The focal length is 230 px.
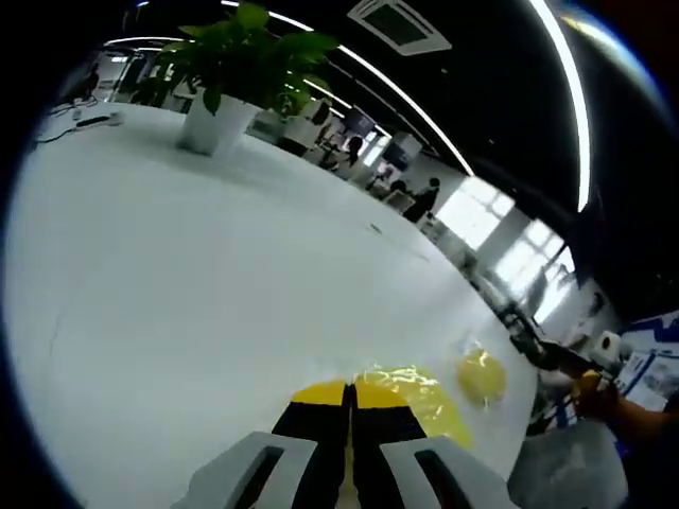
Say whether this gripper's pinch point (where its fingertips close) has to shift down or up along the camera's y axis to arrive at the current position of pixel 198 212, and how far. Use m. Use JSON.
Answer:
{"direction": "up", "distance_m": 0.115}

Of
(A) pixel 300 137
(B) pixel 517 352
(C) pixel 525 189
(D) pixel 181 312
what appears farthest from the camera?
(C) pixel 525 189

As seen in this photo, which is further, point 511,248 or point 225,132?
point 511,248

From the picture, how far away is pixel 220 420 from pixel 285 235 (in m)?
0.223

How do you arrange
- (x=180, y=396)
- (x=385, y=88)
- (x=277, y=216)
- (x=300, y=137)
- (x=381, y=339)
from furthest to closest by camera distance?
(x=385, y=88), (x=300, y=137), (x=277, y=216), (x=381, y=339), (x=180, y=396)

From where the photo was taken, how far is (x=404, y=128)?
519.2 cm

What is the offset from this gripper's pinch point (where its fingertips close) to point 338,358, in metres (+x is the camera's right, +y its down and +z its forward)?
(-0.007, 0.017, 0.046)

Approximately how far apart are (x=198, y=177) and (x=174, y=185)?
54 mm

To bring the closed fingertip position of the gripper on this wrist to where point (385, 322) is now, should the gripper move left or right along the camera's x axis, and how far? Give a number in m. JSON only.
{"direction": "right", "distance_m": 0.043}

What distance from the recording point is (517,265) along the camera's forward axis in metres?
3.574

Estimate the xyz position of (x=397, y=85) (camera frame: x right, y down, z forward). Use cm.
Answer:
(79.2, -324.5, 276.8)

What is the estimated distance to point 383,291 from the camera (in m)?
0.321

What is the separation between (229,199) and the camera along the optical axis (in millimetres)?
247

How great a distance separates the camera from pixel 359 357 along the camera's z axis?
0.185 metres

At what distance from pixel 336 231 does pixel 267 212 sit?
0.451 feet

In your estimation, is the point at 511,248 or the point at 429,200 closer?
the point at 429,200

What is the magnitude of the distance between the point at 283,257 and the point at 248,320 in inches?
3.96

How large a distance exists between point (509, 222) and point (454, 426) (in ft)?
16.839

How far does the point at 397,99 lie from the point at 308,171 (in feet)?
16.142

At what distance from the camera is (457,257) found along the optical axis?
14.837 ft

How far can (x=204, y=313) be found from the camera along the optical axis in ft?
0.405

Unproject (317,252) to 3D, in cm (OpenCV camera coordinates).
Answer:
(-4.3, -2.8, 28.5)

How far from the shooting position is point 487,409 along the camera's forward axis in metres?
0.235

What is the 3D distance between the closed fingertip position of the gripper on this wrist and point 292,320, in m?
0.066

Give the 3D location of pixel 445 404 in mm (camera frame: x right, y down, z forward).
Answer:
(70, 98, 137)

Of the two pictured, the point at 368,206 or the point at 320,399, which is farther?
the point at 368,206

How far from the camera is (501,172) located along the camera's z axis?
11.021 ft
